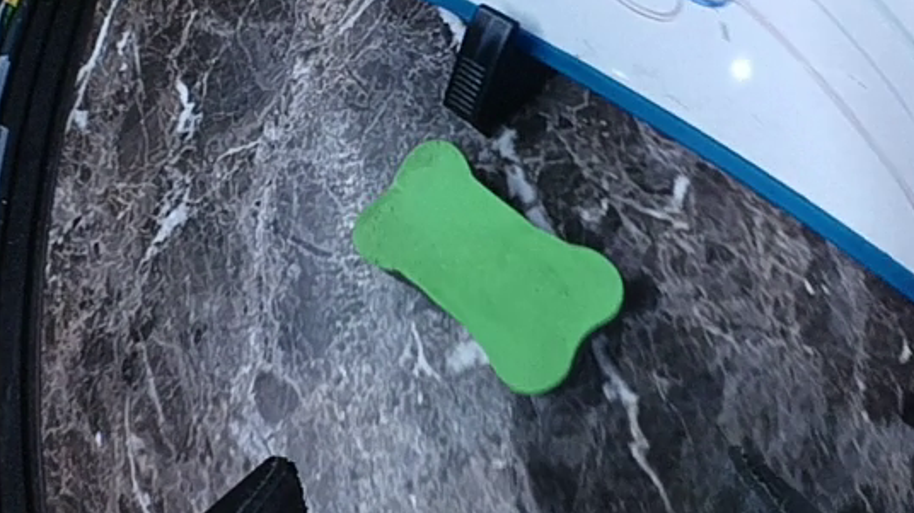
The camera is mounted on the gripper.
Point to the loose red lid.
The camera can't see the loose red lid from here.
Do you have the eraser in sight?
yes
